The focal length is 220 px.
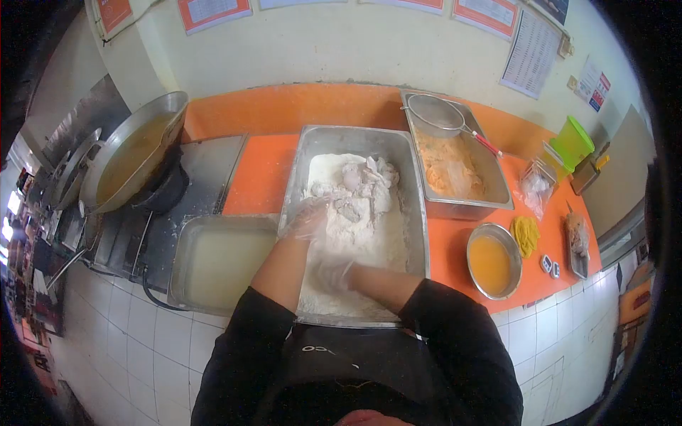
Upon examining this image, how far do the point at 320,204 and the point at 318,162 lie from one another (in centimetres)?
28.7

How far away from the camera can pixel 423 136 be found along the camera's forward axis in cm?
77.4

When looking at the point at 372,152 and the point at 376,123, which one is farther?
the point at 376,123

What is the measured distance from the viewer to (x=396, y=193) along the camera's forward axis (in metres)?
0.643

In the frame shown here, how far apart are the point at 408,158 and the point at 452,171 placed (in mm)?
184

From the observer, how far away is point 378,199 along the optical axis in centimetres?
60.8

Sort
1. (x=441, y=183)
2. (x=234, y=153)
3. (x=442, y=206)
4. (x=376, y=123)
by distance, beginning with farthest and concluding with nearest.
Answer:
(x=376, y=123)
(x=234, y=153)
(x=441, y=183)
(x=442, y=206)

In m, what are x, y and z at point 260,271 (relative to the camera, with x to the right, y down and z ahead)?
(-0.119, 0.107, 0.369)

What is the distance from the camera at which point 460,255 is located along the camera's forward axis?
556mm

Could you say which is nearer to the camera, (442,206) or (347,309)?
(347,309)

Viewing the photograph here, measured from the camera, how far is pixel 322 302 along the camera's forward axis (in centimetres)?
48.0

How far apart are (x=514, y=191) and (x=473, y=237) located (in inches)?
16.03

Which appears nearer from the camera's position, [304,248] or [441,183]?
[304,248]

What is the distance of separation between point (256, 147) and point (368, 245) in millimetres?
553

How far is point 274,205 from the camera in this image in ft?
2.183

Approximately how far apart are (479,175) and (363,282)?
0.630 meters

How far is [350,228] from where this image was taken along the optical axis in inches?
23.50

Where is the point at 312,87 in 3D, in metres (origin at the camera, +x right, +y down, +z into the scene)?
(-0.060, -0.515, 0.800)

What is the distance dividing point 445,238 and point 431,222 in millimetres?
81

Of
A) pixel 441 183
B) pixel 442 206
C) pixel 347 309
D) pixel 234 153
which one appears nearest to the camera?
pixel 347 309

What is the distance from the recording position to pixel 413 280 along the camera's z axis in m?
0.353

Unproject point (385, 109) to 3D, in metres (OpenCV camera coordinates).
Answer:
(0.259, -0.456, 0.868)

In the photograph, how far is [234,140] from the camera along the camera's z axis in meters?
0.819
